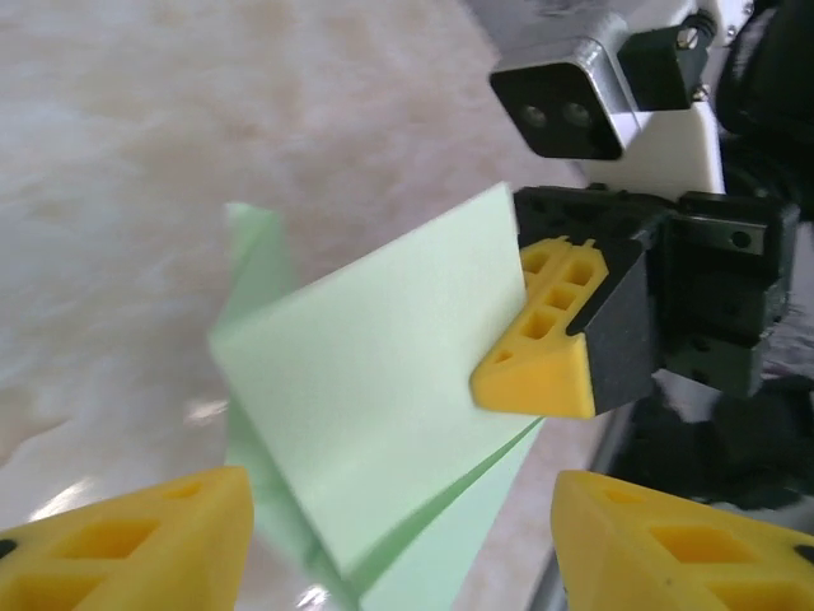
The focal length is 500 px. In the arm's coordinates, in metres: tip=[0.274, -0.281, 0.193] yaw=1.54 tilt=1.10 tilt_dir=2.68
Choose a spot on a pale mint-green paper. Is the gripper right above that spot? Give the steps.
Pale mint-green paper: pixel (379, 480)
Spot straight below the gripper: (304, 509)
Offset right in the image ≈ 0.022 m
Offset up in the image ≈ 0.010 m
Image right, in the arm's axes = (cos(yaw), sin(yaw)) = (cos(1.54), sin(1.54)) = (0.031, 1.000)
Image up, in the arm's axes = (-sin(yaw), cos(yaw)) = (-1.000, 0.031)
Move = offset right × image right + offset up × image up = 0.022 × (0.031, 1.000) + 0.010 × (-1.000, 0.031) = (-0.009, 0.022) m
New position = tip + move = (0.274, -0.281) + (-0.009, 0.022) = (0.265, -0.259) m
Length of the move = √((-0.009)² + 0.022²) = 0.024 m
Lined up (within 0.02 m)? 0.024 ≥ 0.02, so no
